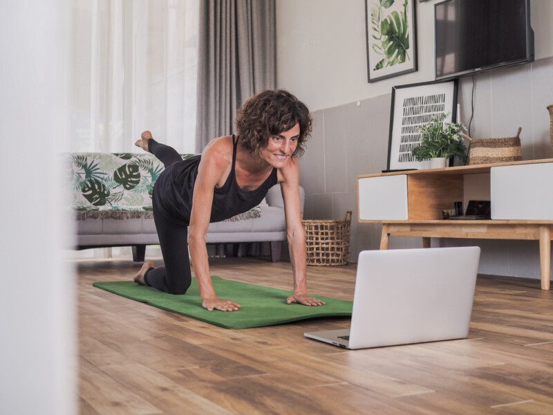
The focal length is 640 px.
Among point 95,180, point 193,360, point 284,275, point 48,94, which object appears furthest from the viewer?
point 95,180

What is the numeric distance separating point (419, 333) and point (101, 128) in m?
4.30

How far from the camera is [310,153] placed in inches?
211

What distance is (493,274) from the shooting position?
3678mm

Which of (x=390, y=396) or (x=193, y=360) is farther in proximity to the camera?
(x=193, y=360)

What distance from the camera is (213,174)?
2197 mm

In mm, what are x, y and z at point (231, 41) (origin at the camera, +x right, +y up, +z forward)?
(-403, 1473, 5680)

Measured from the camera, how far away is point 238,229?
4.51m

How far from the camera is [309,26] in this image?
211 inches

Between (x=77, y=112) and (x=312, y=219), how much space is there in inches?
83.6

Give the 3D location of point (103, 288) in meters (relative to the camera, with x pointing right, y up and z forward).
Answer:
(-0.83, -0.39, 3.06)

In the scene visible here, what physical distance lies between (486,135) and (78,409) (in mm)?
3181

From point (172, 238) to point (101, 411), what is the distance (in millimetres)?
1676

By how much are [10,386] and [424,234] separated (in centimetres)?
336

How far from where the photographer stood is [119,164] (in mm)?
4828

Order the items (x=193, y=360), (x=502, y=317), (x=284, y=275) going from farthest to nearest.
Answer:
(x=284, y=275) → (x=502, y=317) → (x=193, y=360)

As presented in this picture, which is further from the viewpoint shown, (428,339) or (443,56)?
(443,56)

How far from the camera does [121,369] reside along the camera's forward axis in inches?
53.4

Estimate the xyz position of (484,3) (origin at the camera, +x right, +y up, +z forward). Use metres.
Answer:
(1.15, 1.13, 3.53)

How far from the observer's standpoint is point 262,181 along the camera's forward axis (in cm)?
234

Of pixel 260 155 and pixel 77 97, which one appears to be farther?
pixel 77 97

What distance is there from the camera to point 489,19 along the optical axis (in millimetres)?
3498

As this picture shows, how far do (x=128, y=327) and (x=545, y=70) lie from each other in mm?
2568
